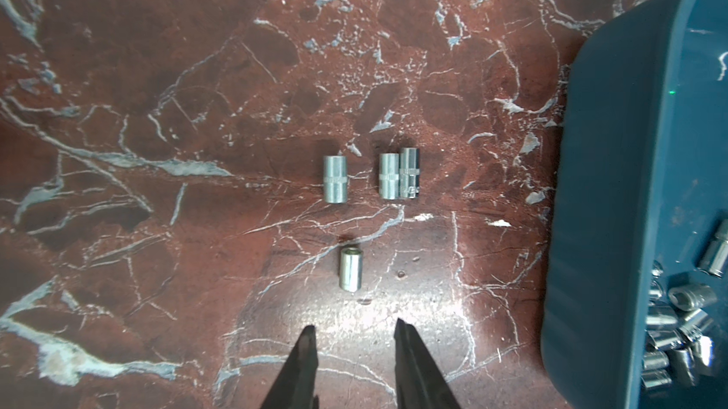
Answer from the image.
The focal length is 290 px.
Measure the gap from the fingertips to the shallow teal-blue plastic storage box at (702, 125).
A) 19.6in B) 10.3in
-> B)
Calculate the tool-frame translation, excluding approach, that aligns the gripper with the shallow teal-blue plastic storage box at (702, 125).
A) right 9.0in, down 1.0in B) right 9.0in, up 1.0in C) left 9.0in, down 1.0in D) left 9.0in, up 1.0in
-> B)
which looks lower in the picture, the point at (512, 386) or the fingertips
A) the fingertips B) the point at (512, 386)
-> B)
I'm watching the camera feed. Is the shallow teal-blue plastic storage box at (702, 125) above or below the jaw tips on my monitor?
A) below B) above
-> B)
